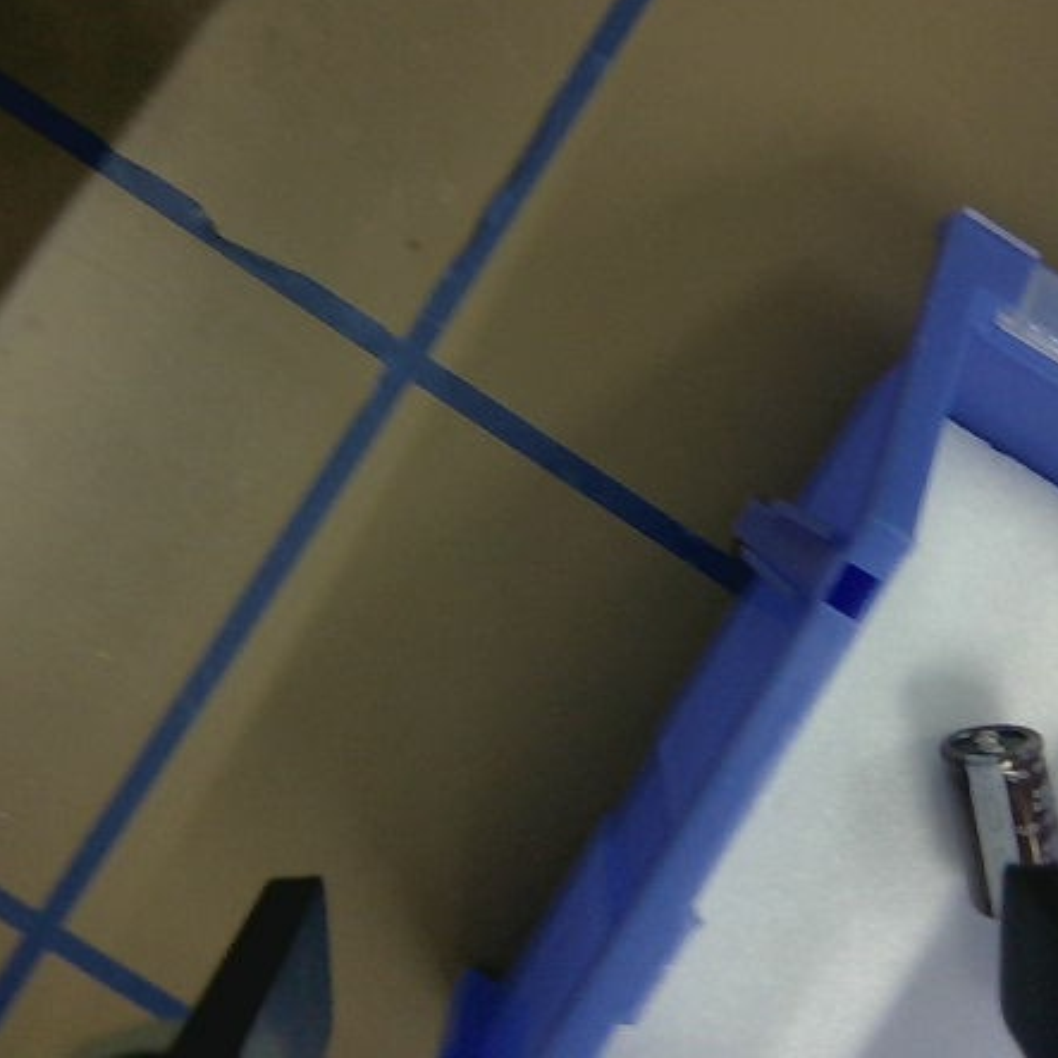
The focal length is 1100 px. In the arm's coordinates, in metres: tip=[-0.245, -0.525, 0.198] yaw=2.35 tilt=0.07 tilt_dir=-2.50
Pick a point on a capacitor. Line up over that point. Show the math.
Capacitor: at (994, 760)
Where the gripper would land: (605, 641)
Gap right in the image: about 0.126 m
Gap up in the image: about -0.039 m
Image right, in the arm's axes = (cos(yaw), sin(yaw)) = (cos(2.35), sin(2.35)) = (-0.703, 0.711)
Image up, in the arm's axes = (-sin(yaw), cos(yaw)) = (-0.711, -0.703)
Move = gap right * image right + gap up * image up = 0.126 * (-0.703, 0.711) + (-0.039) * (-0.711, -0.703) = (-0.061, 0.117) m
Goal = tip + move = (-0.245, -0.525) + (-0.061, 0.117) = (-0.306, -0.408) m
Distance to move = sqrt((-0.061)^2 + 0.117^2) = 0.132 m
Lined up before moving (within 0.02 m)? 0.132 >= 0.02, so no
